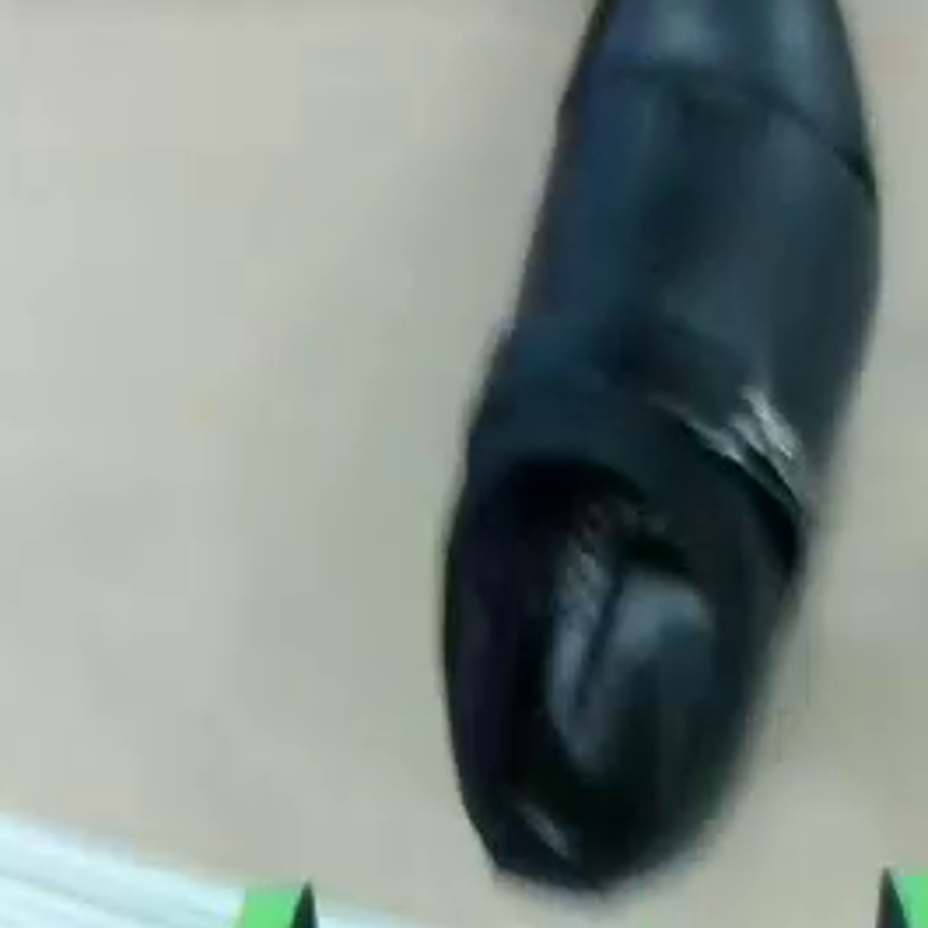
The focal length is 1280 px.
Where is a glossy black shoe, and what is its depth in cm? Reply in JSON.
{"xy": [677, 362], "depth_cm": 27.7}
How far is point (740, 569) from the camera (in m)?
0.28
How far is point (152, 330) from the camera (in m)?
0.39
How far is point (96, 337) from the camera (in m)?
0.40
